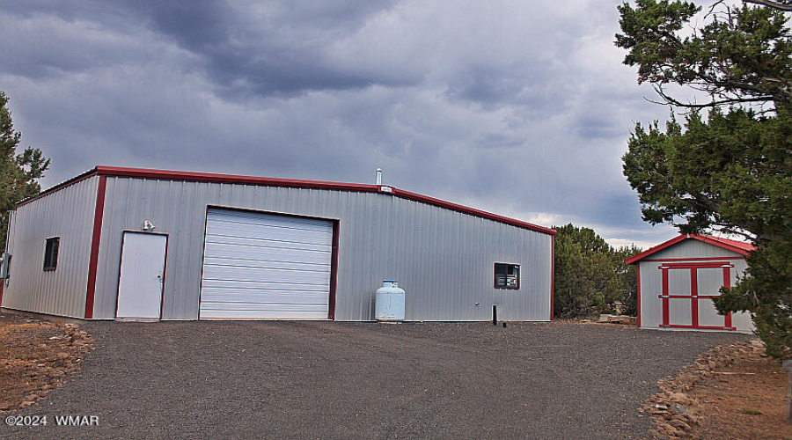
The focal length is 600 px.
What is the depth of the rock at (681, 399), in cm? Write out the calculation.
Endpoints: (670, 396), (691, 400)
Real size ≈ 25.1 cm
Apparent size = √((691 - 670)² + (400 - 396)²) = 21 px
Depth = focal length × real size / apparent size = 600 × 25.1 / 21 = 717.1 cm
